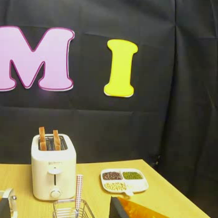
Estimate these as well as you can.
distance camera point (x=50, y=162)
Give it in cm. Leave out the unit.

47.4

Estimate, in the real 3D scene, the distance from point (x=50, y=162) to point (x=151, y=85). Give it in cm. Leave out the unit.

71.6

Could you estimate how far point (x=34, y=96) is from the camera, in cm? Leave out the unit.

78.1

